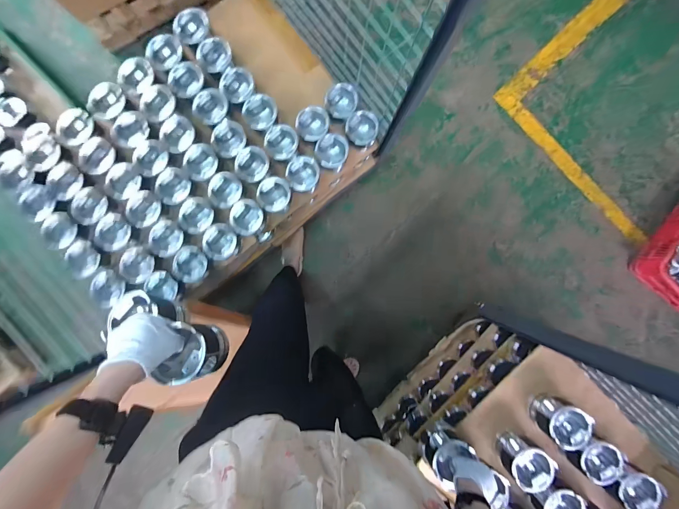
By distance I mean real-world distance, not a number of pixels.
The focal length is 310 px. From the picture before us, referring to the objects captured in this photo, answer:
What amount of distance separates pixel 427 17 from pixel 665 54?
1.536 metres

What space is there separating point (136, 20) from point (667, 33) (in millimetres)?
2153

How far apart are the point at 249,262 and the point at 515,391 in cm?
92.5

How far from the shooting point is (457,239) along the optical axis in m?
1.446

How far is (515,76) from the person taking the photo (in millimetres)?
1395

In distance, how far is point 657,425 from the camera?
0.774 metres

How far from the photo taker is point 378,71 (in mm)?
788

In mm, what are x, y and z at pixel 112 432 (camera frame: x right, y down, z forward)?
(-295, 231, 408)

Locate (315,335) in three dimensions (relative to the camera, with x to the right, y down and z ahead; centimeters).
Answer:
(-10.0, 34.4, 133.4)

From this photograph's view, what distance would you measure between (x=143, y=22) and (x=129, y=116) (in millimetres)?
649

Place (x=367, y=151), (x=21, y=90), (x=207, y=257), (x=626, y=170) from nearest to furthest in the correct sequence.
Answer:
(x=207, y=257) → (x=367, y=151) → (x=21, y=90) → (x=626, y=170)

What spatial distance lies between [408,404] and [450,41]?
3.534ft

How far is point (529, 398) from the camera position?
0.823 metres

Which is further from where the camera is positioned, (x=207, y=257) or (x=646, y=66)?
(x=646, y=66)

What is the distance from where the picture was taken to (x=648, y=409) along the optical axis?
0.740 metres

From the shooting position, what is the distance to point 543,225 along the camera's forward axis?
142.4 centimetres

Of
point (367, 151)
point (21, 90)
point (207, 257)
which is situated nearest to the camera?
point (207, 257)

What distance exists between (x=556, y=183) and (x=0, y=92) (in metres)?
2.312

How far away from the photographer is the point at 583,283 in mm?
1448

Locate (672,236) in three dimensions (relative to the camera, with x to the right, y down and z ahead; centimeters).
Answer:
(136.1, -7.2, 128.4)

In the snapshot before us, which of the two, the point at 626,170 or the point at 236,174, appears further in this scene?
the point at 626,170

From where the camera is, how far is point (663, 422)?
0.731m

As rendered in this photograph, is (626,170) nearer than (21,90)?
No
